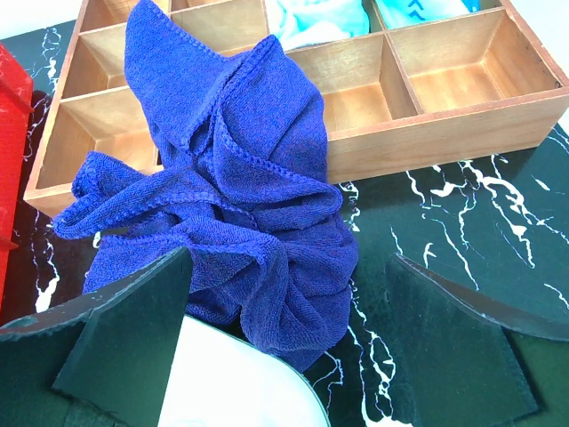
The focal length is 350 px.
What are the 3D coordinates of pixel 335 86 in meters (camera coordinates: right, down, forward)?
(0.038, -0.105, 0.280)

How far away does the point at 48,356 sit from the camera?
63 millimetres

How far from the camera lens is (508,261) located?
0.208 m

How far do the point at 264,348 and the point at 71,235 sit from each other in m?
0.112

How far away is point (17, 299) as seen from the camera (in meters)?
0.242

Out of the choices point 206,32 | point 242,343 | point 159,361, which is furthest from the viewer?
point 206,32

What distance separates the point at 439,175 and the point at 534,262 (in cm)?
7.9

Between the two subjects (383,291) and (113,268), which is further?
(383,291)

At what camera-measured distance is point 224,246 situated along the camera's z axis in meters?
0.145

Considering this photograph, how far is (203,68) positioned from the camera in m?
0.232

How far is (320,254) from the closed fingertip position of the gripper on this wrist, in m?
0.035

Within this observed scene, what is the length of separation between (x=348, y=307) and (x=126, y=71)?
213 millimetres

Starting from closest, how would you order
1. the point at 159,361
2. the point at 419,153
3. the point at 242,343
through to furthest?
the point at 159,361, the point at 242,343, the point at 419,153

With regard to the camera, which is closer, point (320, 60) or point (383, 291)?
point (383, 291)

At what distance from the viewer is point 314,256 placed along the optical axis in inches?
6.91

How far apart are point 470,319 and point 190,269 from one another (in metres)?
0.112

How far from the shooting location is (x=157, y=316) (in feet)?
0.375

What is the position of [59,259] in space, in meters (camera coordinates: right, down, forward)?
(-0.168, 0.031, 0.253)

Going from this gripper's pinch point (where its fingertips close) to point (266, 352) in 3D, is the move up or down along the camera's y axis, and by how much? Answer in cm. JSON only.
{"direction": "down", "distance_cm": 4.5}

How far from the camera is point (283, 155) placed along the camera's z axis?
0.651ft

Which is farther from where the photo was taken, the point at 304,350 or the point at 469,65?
the point at 469,65

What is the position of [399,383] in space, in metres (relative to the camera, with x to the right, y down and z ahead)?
(0.060, 0.089, 0.186)

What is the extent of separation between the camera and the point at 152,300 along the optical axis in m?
0.110

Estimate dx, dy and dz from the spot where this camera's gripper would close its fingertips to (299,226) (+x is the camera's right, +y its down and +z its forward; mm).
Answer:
(8, -14, 47)

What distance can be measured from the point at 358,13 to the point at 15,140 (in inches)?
11.87

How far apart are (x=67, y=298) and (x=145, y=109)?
140 mm

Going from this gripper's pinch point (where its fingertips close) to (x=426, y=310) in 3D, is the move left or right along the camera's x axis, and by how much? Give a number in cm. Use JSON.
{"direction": "right", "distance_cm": 4.3}
